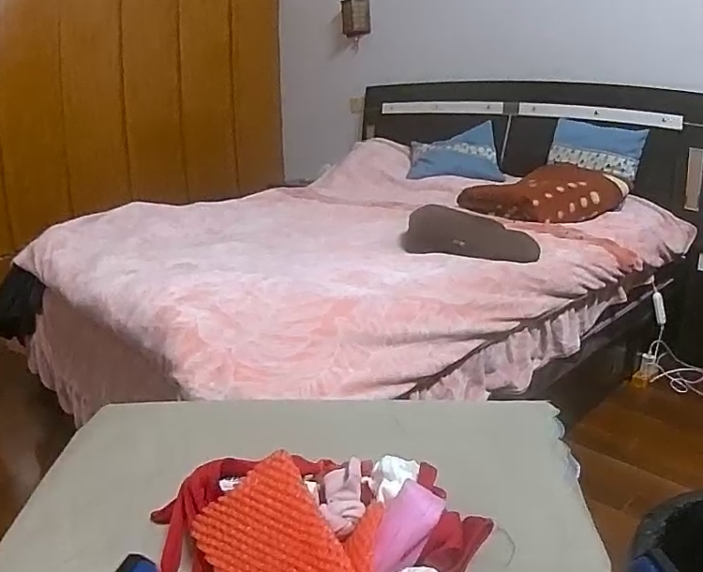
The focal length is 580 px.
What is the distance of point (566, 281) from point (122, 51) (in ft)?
9.370

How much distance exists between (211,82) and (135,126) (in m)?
0.582

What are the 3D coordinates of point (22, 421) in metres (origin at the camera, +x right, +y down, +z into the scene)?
(-1.193, 0.430, 1.782)

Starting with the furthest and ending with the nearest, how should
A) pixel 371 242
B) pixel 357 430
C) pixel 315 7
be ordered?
pixel 315 7 → pixel 371 242 → pixel 357 430

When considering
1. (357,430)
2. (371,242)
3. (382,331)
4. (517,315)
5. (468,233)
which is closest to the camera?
(357,430)

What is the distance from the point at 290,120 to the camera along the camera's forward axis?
3.805 metres

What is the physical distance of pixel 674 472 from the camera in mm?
1262

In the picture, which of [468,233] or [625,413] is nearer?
[468,233]

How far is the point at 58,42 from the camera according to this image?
271.1 cm

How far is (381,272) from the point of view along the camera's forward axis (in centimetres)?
117.4

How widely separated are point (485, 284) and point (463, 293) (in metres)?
0.075

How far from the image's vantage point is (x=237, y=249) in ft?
4.700

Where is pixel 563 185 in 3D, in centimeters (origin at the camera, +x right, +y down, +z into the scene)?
(72.3, -36.9, 188.6)

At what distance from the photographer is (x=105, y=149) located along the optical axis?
3068 mm

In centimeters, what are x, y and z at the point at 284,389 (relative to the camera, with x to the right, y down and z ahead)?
(-9.8, 14.9, 82.4)

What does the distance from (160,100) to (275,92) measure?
2.786 feet

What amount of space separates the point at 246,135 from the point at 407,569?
3634mm

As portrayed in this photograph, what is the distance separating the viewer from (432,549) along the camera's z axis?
0.401 m

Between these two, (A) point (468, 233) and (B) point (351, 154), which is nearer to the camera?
(A) point (468, 233)

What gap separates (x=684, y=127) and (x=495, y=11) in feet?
3.590

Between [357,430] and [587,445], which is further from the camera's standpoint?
[587,445]

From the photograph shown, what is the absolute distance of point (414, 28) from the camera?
9.582 ft

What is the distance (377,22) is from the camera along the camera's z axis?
3.096 metres
